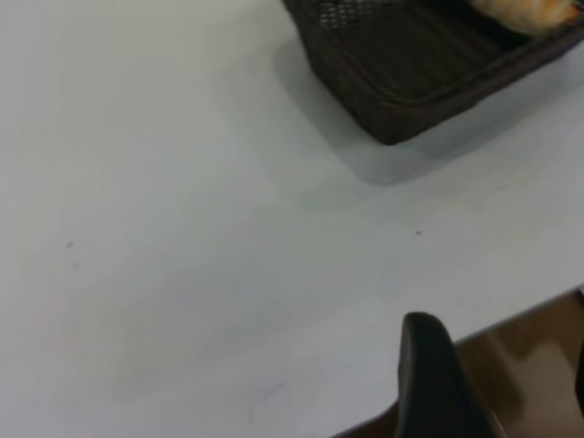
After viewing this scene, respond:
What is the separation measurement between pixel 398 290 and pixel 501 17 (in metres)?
0.29

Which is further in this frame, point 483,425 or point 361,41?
point 361,41

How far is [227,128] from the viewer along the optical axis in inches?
20.72

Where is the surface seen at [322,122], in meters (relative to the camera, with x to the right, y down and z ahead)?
(0.023, -0.097, 0.526)

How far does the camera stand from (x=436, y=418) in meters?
0.09

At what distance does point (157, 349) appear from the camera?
1.424ft

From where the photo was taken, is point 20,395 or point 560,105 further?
point 560,105

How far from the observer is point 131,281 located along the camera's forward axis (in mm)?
460

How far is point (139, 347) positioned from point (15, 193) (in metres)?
0.19

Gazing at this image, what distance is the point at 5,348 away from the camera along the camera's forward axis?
43.9 cm

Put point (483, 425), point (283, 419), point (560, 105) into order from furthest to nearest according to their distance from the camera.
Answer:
point (560, 105), point (283, 419), point (483, 425)

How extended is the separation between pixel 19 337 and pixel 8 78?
272mm

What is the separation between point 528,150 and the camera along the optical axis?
1.654 feet

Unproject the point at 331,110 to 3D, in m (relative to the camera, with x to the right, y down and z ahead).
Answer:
(0.032, -0.109, 0.532)

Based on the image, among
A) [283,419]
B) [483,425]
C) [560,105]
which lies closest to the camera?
[483,425]

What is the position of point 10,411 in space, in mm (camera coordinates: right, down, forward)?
(-213, 137, 417)

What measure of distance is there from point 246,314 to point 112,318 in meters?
0.11

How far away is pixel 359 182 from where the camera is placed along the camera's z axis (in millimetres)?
495

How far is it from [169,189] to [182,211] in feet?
0.09

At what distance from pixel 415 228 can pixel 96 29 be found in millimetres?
390

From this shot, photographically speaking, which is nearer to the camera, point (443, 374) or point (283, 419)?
point (443, 374)

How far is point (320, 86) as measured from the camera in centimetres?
54.5

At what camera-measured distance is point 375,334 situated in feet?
1.42
